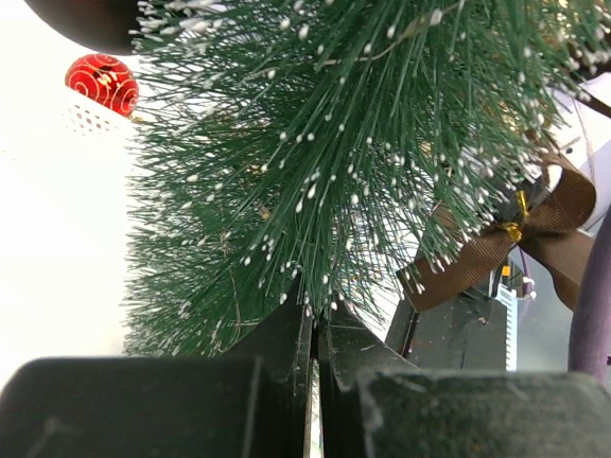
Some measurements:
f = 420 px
How far back from the lens is the surface at (107, 136), in mm? Number only.
478
How far back from the lens is the surface at (350, 339), in mm? Number only.
87
How far back from the lens is the surface at (498, 346), in mm? Number only.
486
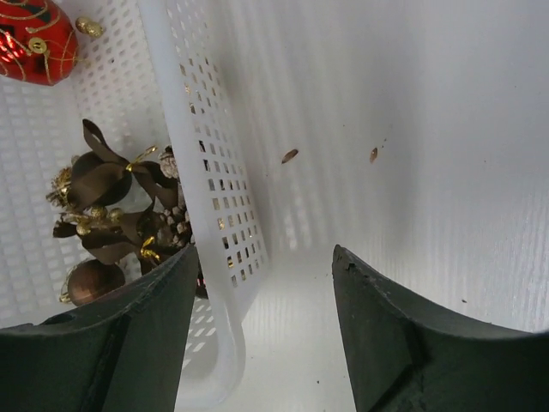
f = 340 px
How far back from the lens is the surface at (383, 372), in mm? Number only.
83
How far back from the lens is the surface at (481, 136), in mm? Number only.
179
How far back from the lens is the surface at (123, 219), in mm? Number only.
243
